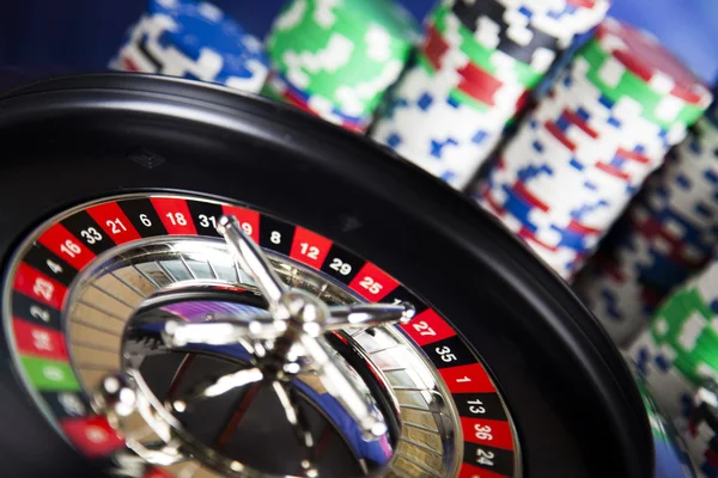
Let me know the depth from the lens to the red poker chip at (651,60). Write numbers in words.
Thirty-five centimetres.
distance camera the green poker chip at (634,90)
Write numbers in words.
Thirty-four centimetres.
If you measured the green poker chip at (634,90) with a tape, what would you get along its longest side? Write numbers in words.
Four centimetres.
